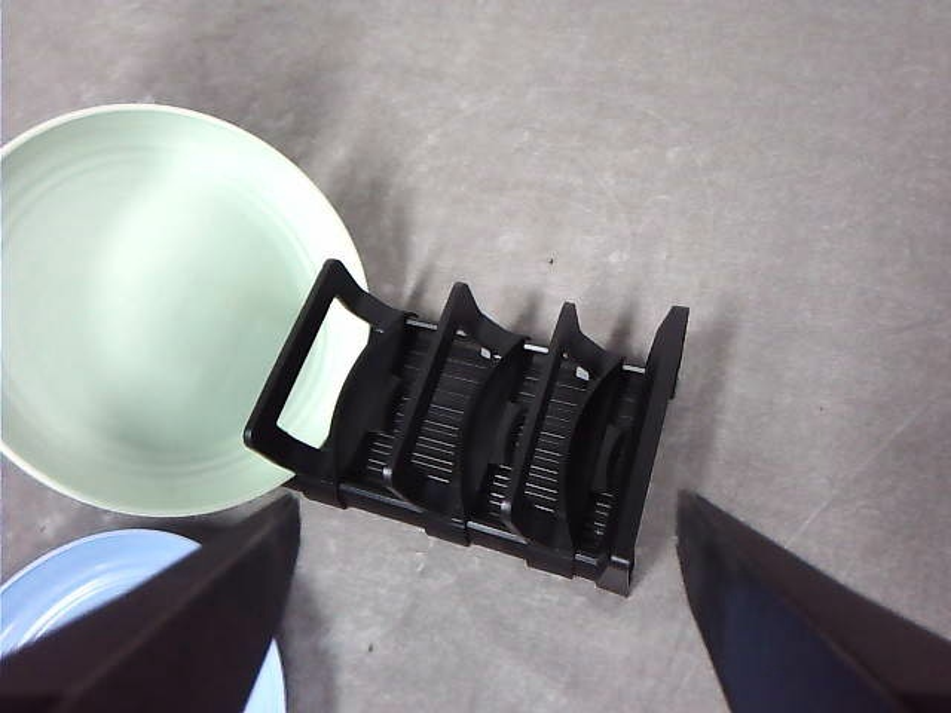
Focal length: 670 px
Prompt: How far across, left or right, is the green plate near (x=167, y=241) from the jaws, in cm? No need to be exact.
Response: left by 17

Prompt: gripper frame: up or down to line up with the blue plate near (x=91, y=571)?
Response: down

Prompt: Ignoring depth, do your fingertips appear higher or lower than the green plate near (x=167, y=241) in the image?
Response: lower

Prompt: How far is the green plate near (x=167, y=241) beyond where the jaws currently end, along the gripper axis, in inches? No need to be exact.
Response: 9

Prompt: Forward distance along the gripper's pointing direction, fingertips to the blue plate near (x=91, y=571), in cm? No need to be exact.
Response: 20

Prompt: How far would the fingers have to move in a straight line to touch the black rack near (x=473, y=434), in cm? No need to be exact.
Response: 22

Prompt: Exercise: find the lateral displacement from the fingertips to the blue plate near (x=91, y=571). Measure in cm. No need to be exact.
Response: left by 22

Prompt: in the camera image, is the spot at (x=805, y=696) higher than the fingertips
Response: no

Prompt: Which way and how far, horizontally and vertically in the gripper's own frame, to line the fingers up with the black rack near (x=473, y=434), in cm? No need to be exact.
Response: left by 1 / down by 9

